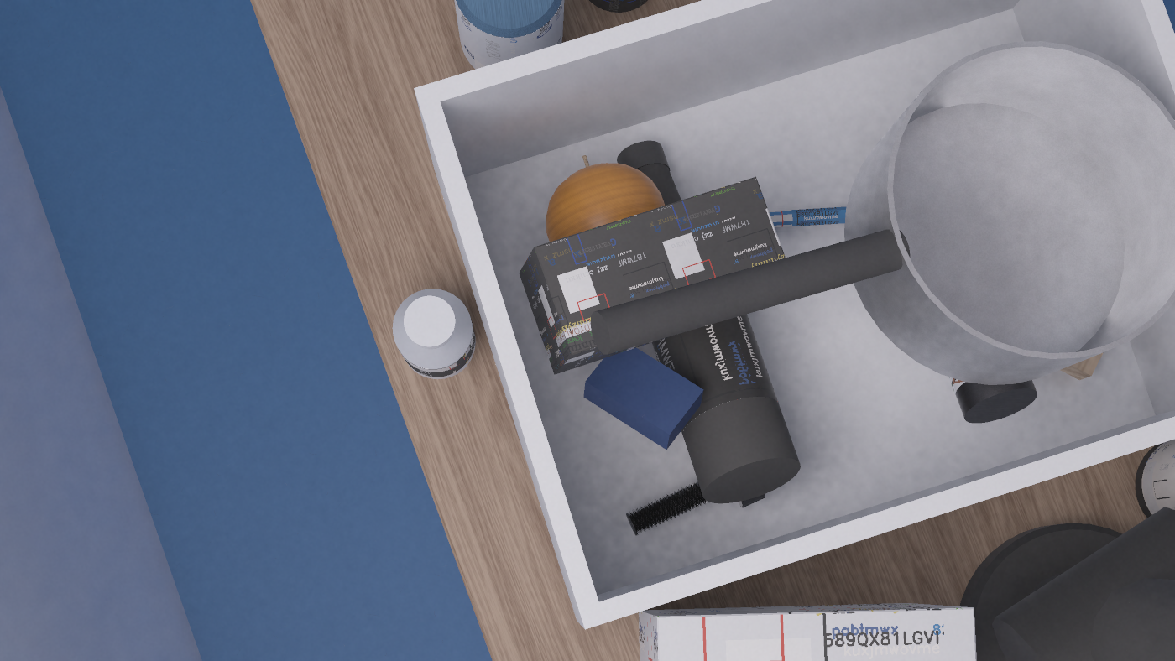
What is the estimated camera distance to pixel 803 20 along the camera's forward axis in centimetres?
117.5

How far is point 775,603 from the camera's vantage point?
1.284 meters

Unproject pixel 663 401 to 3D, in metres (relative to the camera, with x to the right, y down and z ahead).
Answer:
(0.044, 0.041, 1.175)

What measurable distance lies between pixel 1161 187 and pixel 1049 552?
261 mm

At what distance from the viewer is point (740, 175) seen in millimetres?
1313

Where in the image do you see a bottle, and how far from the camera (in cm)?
[434, 333], 119.2 cm

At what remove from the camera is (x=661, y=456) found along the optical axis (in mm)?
1290

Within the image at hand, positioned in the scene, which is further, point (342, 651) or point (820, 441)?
point (342, 651)

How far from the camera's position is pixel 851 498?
50.77 inches

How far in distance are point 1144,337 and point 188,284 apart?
1.181 m

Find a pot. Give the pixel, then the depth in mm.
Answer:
(985, 224), 1151 mm

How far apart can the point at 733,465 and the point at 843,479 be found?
139 millimetres

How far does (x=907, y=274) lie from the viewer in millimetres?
1049

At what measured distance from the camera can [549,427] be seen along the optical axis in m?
1.290

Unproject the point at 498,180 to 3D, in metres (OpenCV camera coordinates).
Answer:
(-0.057, -0.096, 1.308)

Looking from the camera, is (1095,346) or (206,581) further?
(206,581)

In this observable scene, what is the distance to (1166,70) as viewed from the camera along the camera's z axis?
3.624 feet

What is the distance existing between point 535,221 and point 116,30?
1043mm
